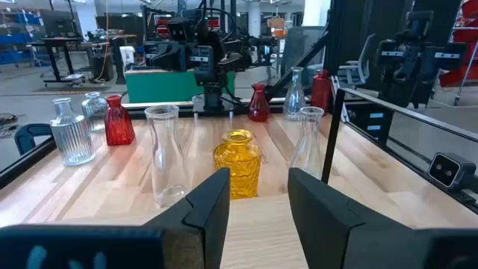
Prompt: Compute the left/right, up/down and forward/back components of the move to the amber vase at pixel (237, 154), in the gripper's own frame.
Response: Left: 1.5 centimeters / down: 8.6 centimeters / forward: 21.9 centimeters.

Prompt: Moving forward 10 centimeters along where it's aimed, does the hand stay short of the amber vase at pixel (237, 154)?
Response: Yes.

